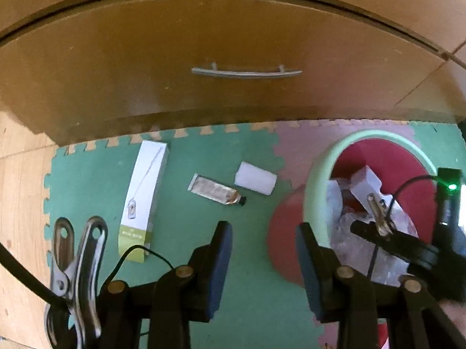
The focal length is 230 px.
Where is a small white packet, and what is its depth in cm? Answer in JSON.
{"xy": [255, 178], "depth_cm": 46.8}
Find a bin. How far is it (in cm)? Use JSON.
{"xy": [320, 172], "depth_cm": 22.5}
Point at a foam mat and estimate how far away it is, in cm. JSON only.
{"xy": [256, 325], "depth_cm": 37.3}
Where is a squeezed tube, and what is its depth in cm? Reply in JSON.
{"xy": [217, 194], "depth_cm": 44.3}
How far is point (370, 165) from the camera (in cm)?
33.0
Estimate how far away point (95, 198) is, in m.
0.379
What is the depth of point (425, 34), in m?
0.249
